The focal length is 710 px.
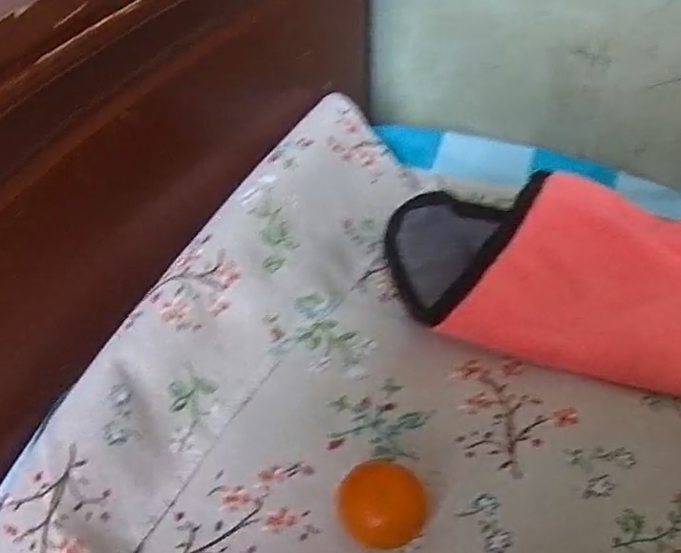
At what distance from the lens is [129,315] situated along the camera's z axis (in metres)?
0.298

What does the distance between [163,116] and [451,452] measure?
0.180 m

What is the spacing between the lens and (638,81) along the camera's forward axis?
0.399 metres

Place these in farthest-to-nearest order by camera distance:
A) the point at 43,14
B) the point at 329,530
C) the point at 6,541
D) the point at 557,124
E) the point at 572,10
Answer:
the point at 557,124, the point at 572,10, the point at 329,530, the point at 6,541, the point at 43,14

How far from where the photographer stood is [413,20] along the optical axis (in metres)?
0.447

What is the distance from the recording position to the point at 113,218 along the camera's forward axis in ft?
0.903

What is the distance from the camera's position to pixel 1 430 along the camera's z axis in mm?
239

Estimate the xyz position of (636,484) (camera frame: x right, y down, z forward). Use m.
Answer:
(0.116, 0.078, 0.252)

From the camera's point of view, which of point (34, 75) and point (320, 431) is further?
point (320, 431)

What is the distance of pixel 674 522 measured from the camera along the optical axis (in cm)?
23.8

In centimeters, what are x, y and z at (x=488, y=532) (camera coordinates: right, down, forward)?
(5.3, 9.1, 24.1)

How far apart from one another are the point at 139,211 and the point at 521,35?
263mm

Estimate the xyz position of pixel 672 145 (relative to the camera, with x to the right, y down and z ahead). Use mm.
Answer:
(205, -90, 411)

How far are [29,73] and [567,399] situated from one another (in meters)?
0.240

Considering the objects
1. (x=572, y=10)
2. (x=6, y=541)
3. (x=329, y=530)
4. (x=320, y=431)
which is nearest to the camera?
(x=6, y=541)

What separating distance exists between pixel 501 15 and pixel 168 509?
340mm

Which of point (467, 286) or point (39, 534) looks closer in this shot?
point (39, 534)

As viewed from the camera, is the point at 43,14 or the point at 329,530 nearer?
the point at 43,14

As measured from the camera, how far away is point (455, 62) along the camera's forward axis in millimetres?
453

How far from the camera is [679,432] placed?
0.890ft

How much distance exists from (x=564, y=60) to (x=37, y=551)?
1.266 feet

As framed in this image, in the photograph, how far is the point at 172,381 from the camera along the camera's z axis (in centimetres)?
28.3

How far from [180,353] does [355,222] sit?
5.14 inches
